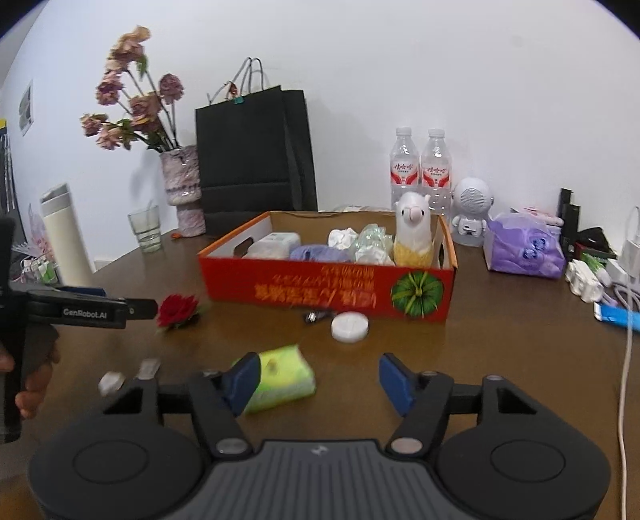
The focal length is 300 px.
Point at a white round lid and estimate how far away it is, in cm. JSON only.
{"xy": [350, 327], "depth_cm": 31.2}
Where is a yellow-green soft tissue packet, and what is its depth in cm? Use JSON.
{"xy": [282, 377], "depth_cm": 23.8}
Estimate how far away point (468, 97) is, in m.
0.446
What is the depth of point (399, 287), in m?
0.308
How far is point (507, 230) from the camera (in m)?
0.409
